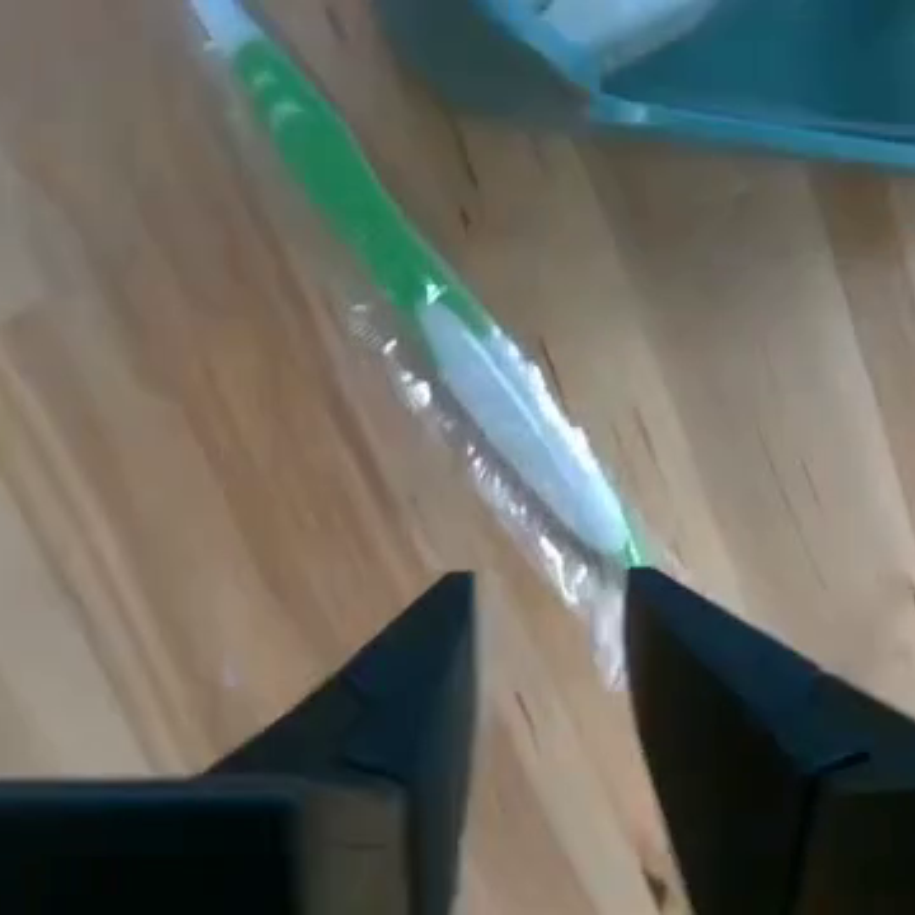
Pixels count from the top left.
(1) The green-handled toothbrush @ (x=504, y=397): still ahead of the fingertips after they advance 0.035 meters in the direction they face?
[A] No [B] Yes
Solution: B
